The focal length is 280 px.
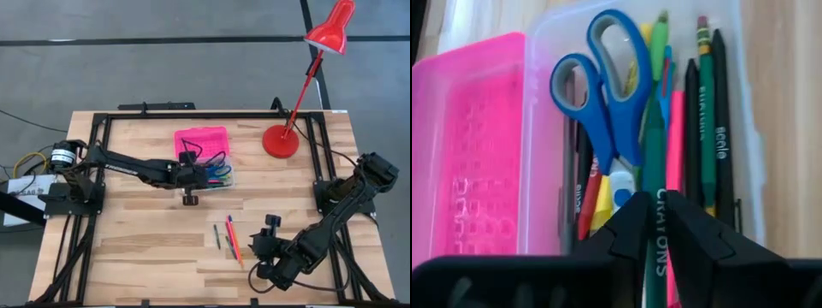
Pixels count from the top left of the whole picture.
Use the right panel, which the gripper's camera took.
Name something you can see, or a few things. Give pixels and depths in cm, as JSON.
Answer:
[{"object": "green crayon", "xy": [656, 244], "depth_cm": 9.5}]

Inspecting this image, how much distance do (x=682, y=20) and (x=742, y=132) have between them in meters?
0.09

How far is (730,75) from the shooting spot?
0.546ft

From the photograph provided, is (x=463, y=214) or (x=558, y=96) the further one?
(x=463, y=214)

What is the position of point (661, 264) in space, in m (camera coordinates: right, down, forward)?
(0.015, 0.038, 0.094)

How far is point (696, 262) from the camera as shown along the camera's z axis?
0.07 metres

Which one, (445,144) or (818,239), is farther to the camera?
(445,144)

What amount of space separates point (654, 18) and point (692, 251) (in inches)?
5.99

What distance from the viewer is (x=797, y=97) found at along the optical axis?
149 millimetres

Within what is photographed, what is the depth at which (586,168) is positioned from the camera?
17.5cm

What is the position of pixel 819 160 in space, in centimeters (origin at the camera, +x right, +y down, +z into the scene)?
(10.8, 0.3, 14.0)

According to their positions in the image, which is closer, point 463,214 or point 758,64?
point 758,64

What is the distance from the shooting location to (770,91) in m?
0.15

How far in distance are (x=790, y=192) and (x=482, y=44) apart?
0.776 ft

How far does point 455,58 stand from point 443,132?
0.07 meters

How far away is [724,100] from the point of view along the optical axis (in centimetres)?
15.0

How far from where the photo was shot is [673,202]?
0.09 metres

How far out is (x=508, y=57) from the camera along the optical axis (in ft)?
0.73
